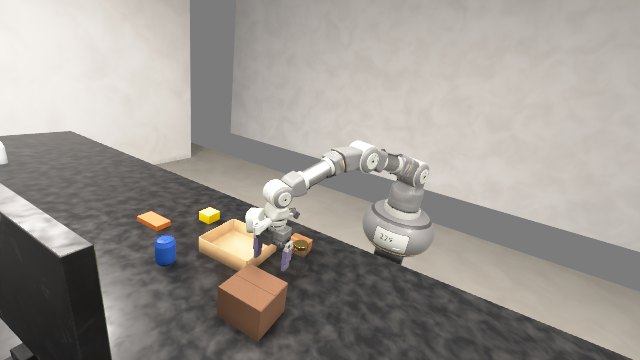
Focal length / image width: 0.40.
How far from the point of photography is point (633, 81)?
327.1 centimetres

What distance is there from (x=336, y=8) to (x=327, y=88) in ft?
4.26

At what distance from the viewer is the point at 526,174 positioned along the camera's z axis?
3.98 meters

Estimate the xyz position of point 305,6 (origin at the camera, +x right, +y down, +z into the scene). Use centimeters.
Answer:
(-25.9, -310.0, 482.8)

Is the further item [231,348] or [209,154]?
[209,154]

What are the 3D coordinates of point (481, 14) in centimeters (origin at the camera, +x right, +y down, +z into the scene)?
(224.6, -230.2, 375.8)

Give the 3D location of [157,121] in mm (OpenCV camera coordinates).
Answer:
(-2205, -794, 3667)

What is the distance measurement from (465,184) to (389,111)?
1.72 m

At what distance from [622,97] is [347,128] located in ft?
11.96

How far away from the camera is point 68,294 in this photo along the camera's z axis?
1.090 feet

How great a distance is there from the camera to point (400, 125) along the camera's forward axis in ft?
15.09

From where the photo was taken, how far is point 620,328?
2163 mm

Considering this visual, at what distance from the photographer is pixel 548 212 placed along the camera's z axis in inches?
156.21

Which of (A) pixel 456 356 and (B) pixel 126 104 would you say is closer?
(A) pixel 456 356

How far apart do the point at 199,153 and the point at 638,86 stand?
607.5 cm

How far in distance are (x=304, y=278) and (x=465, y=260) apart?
2429 mm

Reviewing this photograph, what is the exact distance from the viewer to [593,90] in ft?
11.30

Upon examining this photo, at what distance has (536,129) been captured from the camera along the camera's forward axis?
12.454ft

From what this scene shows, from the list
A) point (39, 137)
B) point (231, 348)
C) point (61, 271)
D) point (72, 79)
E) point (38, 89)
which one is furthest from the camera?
point (72, 79)

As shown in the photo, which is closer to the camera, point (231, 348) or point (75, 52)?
point (231, 348)

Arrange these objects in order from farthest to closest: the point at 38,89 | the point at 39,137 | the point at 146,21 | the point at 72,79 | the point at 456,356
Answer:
the point at 146,21 → the point at 72,79 → the point at 38,89 → the point at 39,137 → the point at 456,356

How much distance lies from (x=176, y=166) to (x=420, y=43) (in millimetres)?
4099

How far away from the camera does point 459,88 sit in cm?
408.7
